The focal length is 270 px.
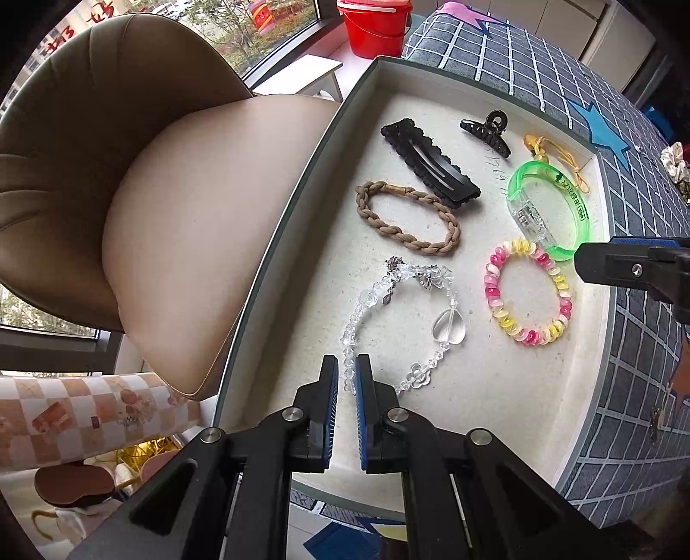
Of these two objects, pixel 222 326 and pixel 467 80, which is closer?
pixel 467 80

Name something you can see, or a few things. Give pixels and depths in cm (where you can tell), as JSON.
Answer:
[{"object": "pink-and-yellow bead bracelet", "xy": [528, 293]}, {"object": "white tray", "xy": [495, 413], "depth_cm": 13.4}, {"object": "scrunchie", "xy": [677, 159]}, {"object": "braided brown band", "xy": [405, 217]}, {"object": "black snap clip", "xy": [428, 166], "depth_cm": 15.5}, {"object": "red bucket", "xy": [372, 26]}]

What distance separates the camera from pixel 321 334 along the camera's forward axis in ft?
0.492

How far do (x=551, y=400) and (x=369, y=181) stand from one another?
0.195 metres

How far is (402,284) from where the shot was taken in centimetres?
15.0

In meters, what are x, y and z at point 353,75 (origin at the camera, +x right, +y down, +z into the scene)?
(0.024, -0.998, 0.910)

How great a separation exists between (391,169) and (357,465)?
0.622ft

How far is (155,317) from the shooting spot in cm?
29.7

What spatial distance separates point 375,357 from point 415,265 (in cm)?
5.8

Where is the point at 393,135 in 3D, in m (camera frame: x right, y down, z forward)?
(0.032, -0.111, 0.161)

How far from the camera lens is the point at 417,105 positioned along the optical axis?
0.174 meters

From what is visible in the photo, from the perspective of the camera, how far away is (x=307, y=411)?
8.0cm

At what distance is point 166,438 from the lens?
67.5cm

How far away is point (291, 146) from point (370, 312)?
11.32 inches

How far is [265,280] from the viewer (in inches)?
5.07

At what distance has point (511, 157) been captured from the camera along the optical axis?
0.160 m

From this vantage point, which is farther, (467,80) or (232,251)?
(232,251)

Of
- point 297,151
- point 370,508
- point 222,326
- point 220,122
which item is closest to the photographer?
point 370,508
